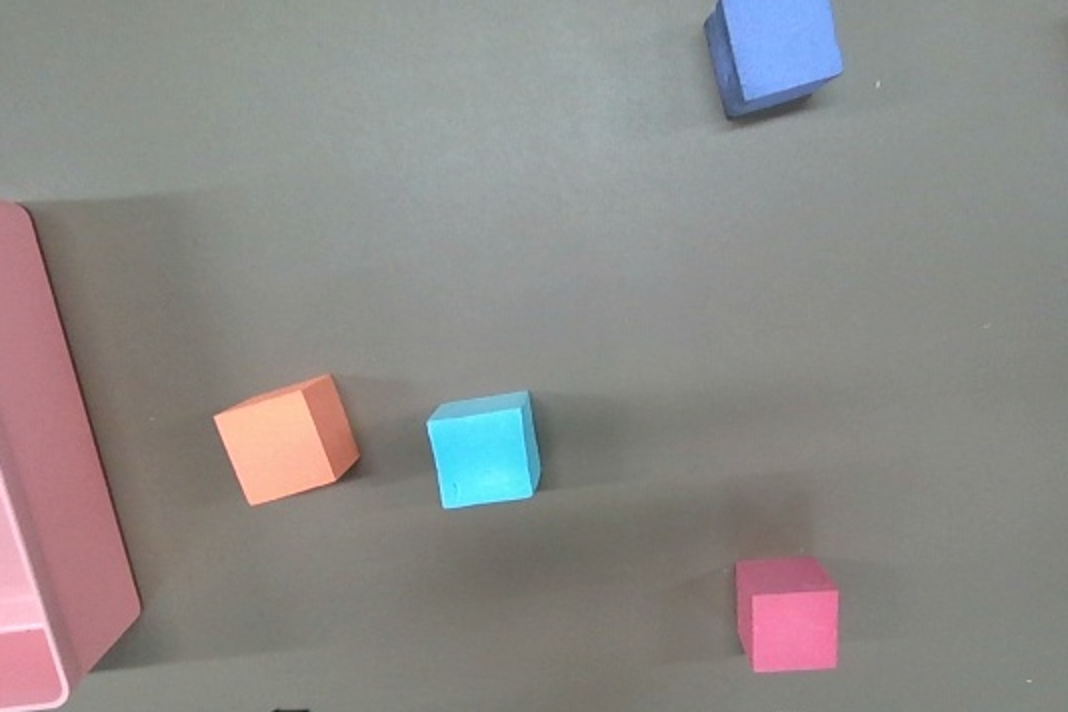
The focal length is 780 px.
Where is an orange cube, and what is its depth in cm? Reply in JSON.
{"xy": [289, 439], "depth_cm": 48.5}
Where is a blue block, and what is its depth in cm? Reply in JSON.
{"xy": [773, 31], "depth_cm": 43.3}
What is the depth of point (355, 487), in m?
0.559
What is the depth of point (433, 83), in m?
0.493
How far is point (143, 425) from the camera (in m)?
0.545
